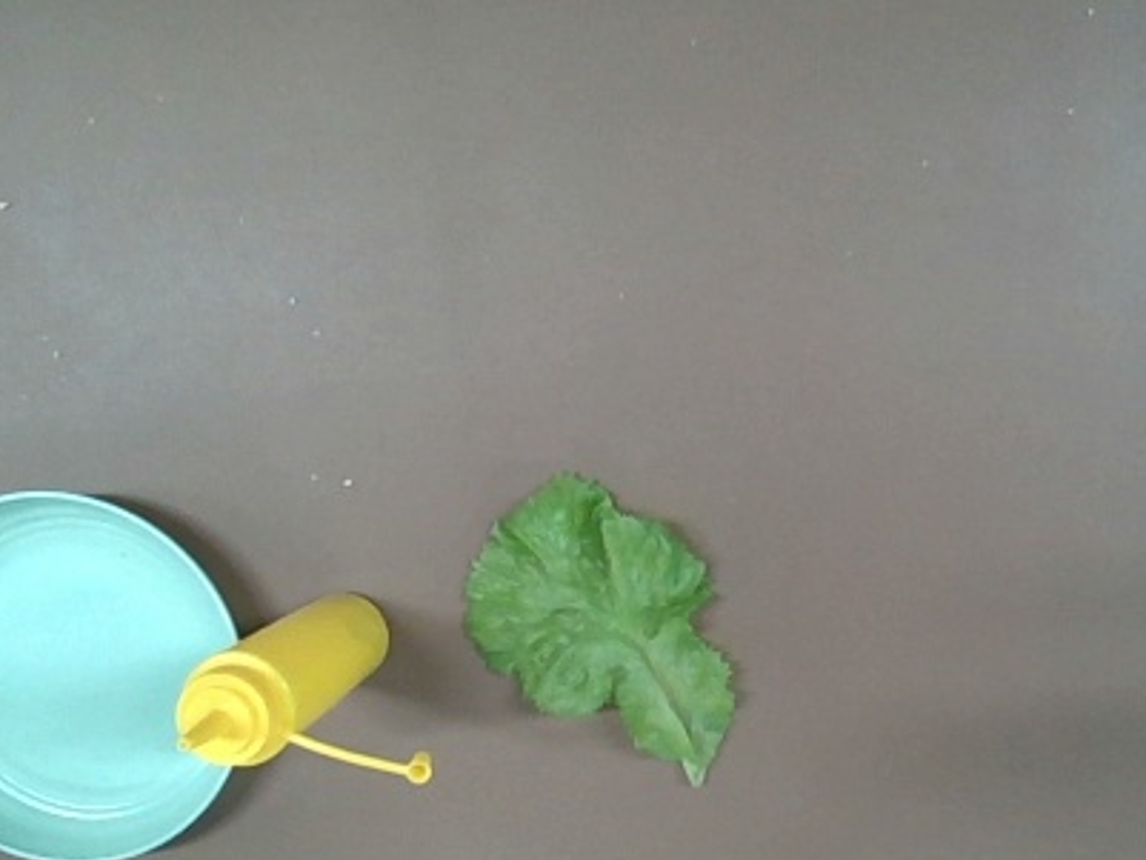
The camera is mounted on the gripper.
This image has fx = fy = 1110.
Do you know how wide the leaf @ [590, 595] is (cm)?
14.2 cm
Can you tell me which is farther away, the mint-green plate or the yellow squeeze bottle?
the mint-green plate
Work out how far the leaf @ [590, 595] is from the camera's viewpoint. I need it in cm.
55.7 cm
